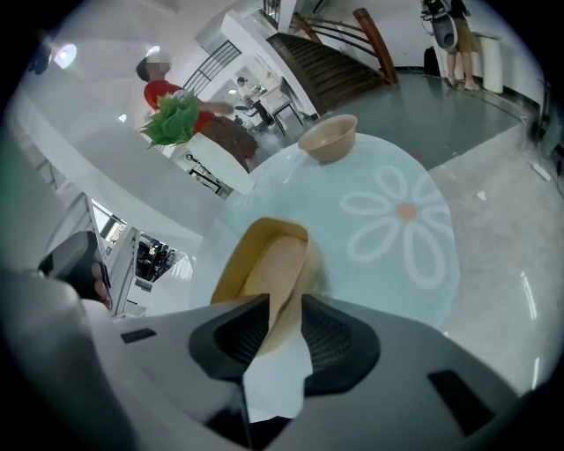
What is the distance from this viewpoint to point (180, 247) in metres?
0.504

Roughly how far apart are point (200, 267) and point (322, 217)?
0.382 m

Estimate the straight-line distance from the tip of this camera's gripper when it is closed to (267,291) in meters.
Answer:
0.076

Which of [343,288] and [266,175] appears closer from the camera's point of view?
[343,288]

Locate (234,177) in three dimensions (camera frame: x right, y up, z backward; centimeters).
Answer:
(-13.8, 14.0, -34.8)

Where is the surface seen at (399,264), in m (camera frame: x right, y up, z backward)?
(0.107, -0.035, -0.098)

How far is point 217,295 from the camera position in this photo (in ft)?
0.549

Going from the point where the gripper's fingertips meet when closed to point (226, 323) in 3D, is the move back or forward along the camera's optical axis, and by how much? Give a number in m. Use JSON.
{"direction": "back", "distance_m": 0.050}

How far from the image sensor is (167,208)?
1.219 ft

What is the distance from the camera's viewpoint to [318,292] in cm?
13.5

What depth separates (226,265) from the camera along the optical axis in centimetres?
17.7

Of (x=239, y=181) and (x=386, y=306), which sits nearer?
(x=386, y=306)

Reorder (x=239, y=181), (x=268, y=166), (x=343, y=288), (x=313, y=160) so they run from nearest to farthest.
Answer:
1. (x=343, y=288)
2. (x=313, y=160)
3. (x=239, y=181)
4. (x=268, y=166)

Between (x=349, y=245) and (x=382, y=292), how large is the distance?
59mm

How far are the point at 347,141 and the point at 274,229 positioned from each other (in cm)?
18.1

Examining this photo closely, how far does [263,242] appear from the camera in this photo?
0.203 m

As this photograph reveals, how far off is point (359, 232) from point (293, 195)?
14.2cm

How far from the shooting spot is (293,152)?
346 millimetres

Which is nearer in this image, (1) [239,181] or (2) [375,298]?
(2) [375,298]

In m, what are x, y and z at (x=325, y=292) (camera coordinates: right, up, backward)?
(0.044, -0.070, -0.130)

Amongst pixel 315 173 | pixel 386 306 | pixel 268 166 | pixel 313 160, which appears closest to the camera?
pixel 386 306

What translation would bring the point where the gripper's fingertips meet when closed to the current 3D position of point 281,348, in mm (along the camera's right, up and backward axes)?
(4, -88, -16)

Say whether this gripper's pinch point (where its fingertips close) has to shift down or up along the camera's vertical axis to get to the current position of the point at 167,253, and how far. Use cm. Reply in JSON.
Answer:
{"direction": "down", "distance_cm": 57.7}

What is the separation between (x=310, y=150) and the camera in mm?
202

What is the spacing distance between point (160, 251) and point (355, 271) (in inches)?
152.25

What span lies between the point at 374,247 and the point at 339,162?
165mm

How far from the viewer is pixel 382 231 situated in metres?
0.123
